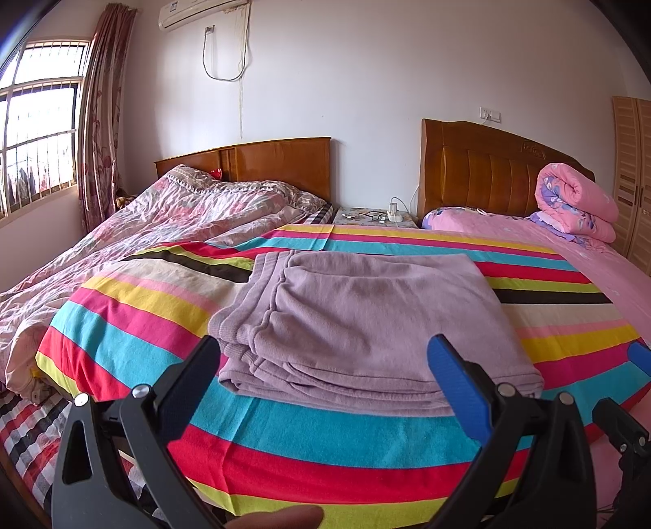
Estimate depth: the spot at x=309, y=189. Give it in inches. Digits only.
65.4
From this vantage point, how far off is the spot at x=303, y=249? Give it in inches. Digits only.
20.3
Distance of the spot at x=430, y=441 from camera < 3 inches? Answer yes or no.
No
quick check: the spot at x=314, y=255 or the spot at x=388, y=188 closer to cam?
spot at x=314, y=255
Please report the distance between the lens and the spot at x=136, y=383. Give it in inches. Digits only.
7.8
